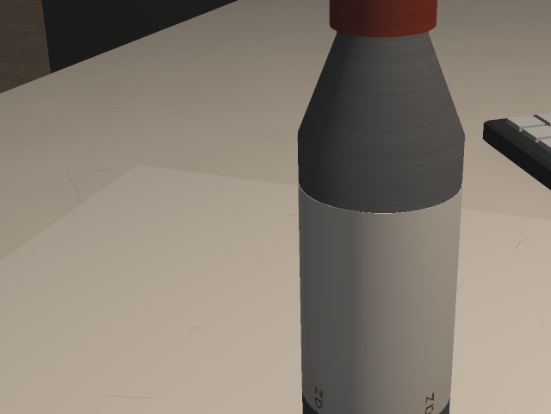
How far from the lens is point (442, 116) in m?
0.27

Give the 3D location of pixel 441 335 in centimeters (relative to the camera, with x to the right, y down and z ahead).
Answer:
(5.1, 3.9, 29.5)

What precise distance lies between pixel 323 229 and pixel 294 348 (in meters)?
0.10

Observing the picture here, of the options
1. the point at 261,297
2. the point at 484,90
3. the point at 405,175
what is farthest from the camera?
the point at 484,90

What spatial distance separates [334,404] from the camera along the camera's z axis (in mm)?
302

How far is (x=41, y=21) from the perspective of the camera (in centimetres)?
374.9

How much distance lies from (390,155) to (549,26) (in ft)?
2.03

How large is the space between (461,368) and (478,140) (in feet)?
0.82

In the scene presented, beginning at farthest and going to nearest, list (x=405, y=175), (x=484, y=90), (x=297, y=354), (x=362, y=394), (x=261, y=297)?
(x=484, y=90)
(x=261, y=297)
(x=297, y=354)
(x=362, y=394)
(x=405, y=175)

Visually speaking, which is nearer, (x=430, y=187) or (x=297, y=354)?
(x=430, y=187)

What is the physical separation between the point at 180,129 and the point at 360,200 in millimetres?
356

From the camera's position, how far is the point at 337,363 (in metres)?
0.29

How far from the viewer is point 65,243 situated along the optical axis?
0.46 metres

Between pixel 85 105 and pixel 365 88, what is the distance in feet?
1.41

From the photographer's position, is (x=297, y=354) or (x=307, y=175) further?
(x=297, y=354)

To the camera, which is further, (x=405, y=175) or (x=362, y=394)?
(x=362, y=394)

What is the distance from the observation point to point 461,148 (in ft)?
0.91

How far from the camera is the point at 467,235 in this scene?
45.8 centimetres

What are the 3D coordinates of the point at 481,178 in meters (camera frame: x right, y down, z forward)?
(0.112, -0.015, 0.526)

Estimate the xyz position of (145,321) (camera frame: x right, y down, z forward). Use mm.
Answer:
(-53, 46, 393)

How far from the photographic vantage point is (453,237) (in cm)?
28.5

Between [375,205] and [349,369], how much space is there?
56mm

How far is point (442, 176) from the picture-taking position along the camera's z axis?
271 mm
